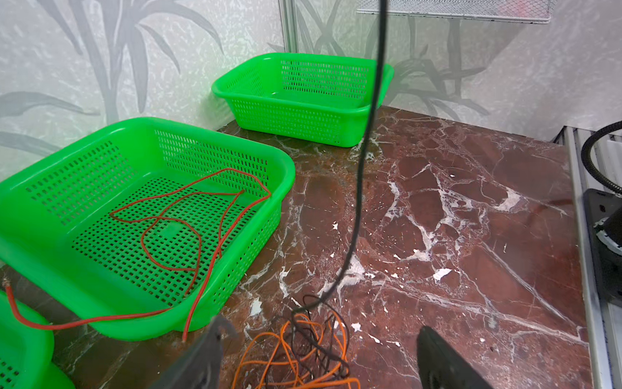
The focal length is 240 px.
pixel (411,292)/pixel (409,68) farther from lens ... pixel (409,68)
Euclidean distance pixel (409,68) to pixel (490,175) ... 34.8 cm
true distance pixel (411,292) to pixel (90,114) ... 58.6 cm
